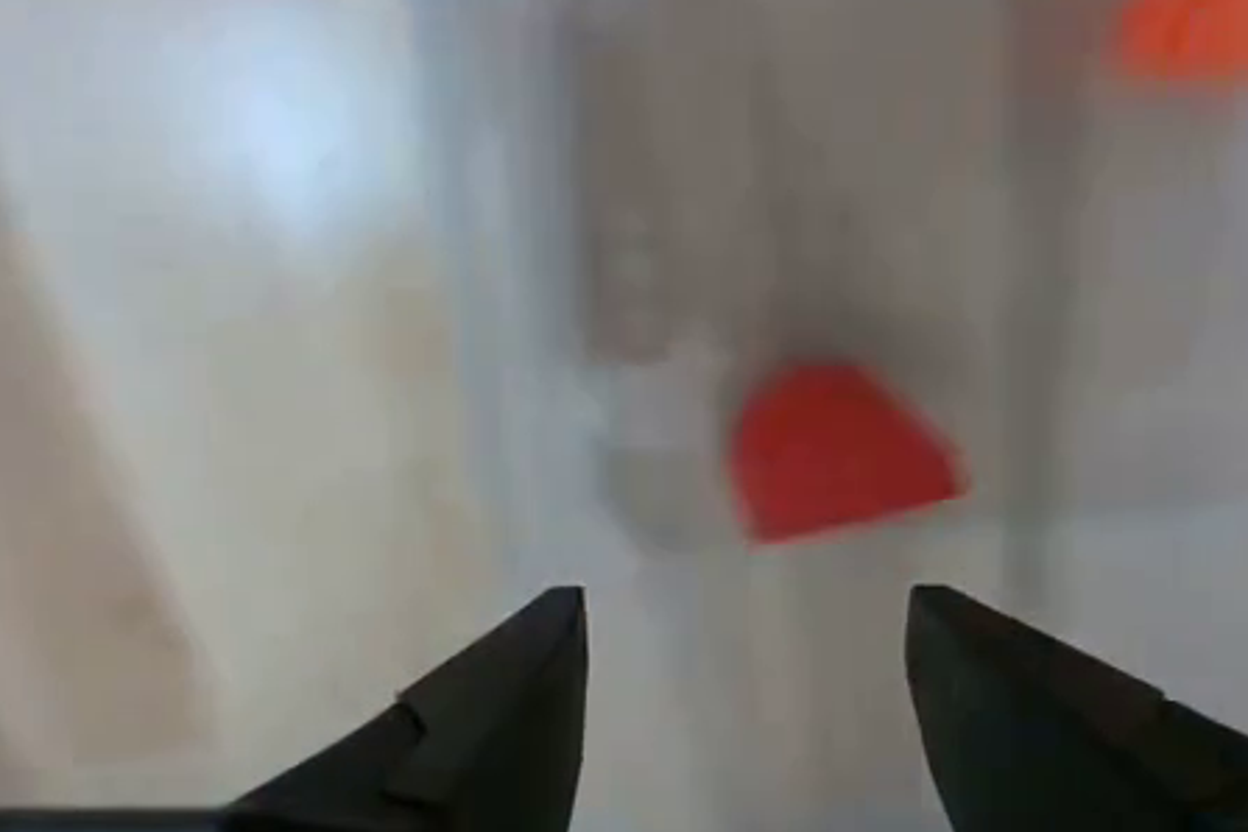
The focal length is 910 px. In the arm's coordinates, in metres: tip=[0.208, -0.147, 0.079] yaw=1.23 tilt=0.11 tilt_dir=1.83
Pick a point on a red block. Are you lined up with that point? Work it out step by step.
Red block: at (838, 450)
Spot straight below the gripper: (677, 456)
Offset right in the picture ≈ 0.034 m
Offset up in the picture ≈ 0.000 m
Picture right, in the arm's axes = (cos(yaw), sin(yaw)) = (cos(1.23), sin(1.23)) = (0.334, 0.942)
Picture up, in the arm's axes = (-sin(yaw), cos(yaw)) = (-0.942, 0.334)
Move = offset right · picture right + offset up · picture up = 0.034 · (0.334, 0.942) + 0.000 · (-0.942, 0.334) = (0.011, 0.032) m
Goal = tip + move = (0.208, -0.147) + (0.011, 0.032) = (0.219, -0.115) m
Length of the move = √(0.011² + 0.032²) = 0.034 m
Lined up (within 0.02 m)? 0.034 ≥ 0.02, so no
